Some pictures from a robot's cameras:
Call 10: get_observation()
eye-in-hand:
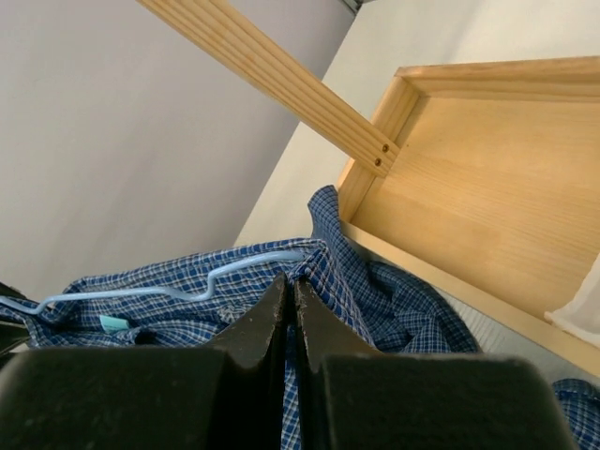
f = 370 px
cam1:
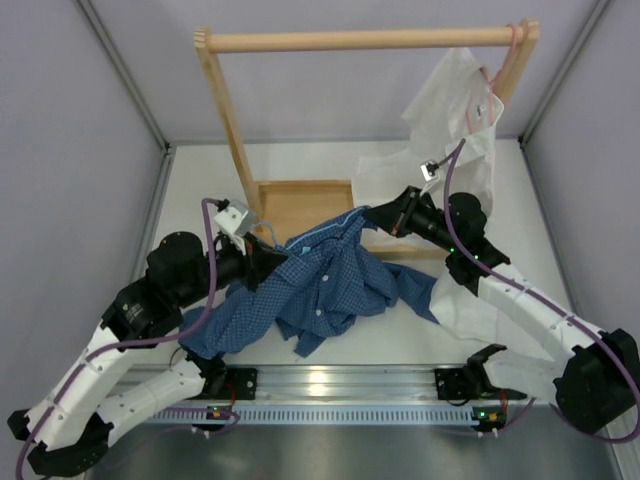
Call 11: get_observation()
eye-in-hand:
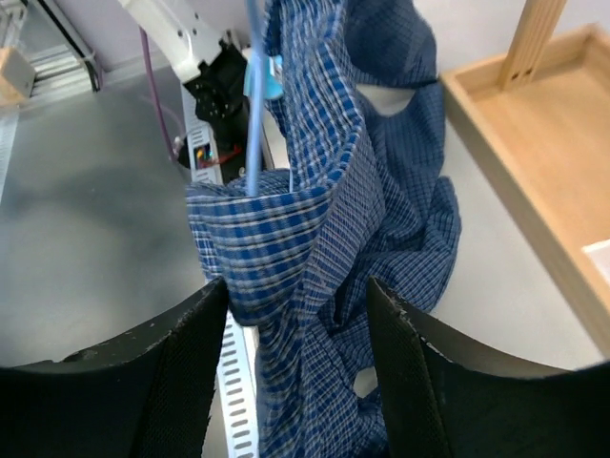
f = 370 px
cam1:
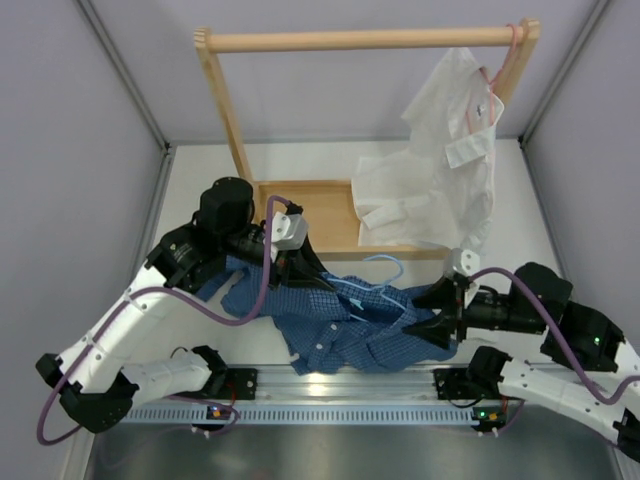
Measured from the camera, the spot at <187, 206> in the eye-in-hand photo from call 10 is 777mm away.
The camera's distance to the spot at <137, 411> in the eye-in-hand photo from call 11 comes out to 65mm.
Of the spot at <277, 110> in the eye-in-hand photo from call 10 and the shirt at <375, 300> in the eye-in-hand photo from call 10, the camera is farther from the spot at <277, 110> in the eye-in-hand photo from call 10.
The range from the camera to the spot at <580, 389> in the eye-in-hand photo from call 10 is 257mm.
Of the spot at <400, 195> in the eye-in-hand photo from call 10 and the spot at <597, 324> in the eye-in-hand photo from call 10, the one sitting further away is the spot at <400, 195> in the eye-in-hand photo from call 10.
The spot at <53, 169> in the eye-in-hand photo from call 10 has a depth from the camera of 643mm.
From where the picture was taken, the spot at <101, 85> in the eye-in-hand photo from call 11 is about 745mm away.
